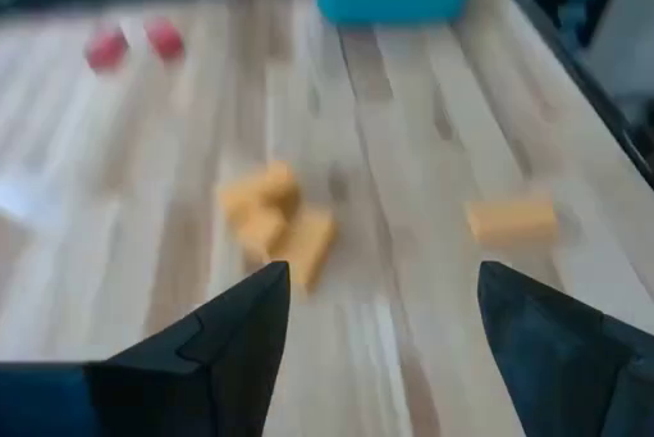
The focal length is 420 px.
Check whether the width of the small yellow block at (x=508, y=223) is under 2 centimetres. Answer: nope
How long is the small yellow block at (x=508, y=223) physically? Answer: 6 centimetres
